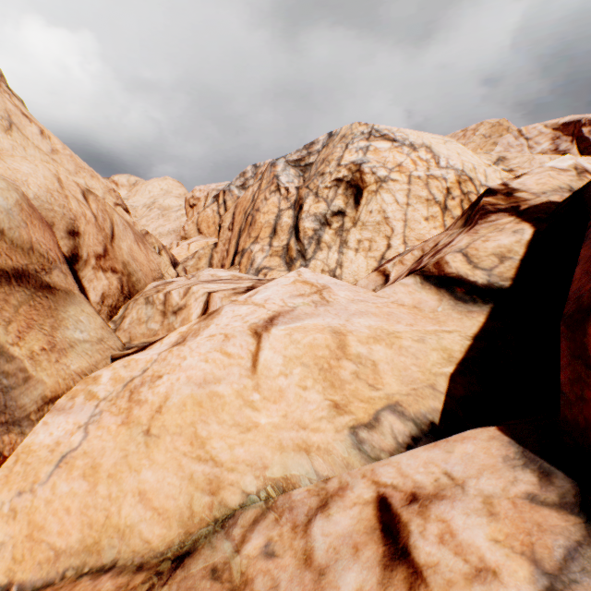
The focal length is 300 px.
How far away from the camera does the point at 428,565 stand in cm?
214

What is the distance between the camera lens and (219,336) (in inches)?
205

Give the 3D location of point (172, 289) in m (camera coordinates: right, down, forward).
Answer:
(-3.40, -0.17, 8.15)

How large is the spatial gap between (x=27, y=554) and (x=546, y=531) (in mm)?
5727

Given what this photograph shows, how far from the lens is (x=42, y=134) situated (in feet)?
34.4

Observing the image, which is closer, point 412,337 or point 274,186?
point 412,337

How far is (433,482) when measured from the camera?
2.74 meters

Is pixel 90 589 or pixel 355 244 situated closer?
pixel 90 589

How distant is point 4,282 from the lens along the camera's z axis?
18.2 ft

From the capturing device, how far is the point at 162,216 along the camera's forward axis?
4294 cm

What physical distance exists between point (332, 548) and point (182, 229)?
41970 mm

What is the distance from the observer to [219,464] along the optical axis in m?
4.04

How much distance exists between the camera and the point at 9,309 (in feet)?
17.7

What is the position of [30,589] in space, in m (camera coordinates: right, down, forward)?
(-3.25, 3.60, 3.62)

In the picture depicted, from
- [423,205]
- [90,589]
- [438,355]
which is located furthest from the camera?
[423,205]

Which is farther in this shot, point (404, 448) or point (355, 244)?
point (355, 244)

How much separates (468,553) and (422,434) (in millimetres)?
2089

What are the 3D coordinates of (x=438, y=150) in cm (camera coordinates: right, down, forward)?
(794, -805, 1645)

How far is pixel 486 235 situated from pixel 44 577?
8.63m

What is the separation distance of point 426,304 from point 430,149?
14.5 m

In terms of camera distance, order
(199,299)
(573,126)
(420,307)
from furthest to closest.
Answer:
(573,126) → (199,299) → (420,307)

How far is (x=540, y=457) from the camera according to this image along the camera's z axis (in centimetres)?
254

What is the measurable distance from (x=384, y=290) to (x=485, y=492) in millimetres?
4242
